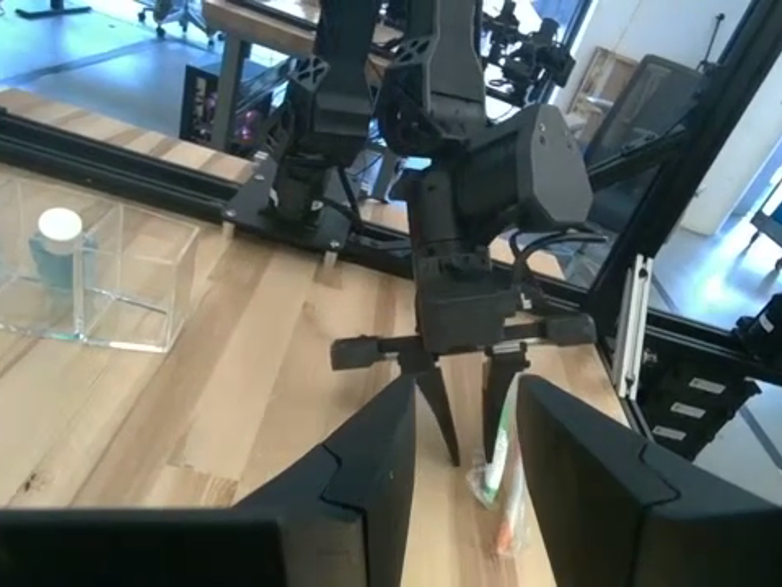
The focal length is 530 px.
Prompt: How far is the blue tube at <59, 245> displaced sideways from the gripper fingers?
Response: Something like 235 millimeters left.

Prompt: Going 300 millimeters along the direction the fingers point: short of the blue tube at <59, 245> still?
Response: nope

